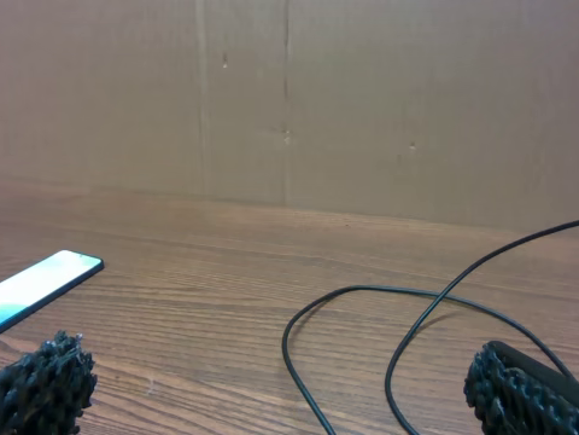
Query: Is the phone seen at x=17, y=296 further away from the camera than the spot at pixel x=276, y=202?
Result: No
Query: In this picture, how far from the camera is the spot at pixel x=139, y=40, in cm? Number only.
Result: 60.1
Query: Give me the range from the camera to the spot at pixel x=415, y=329. Use cm. Number only.
Result: 37.2
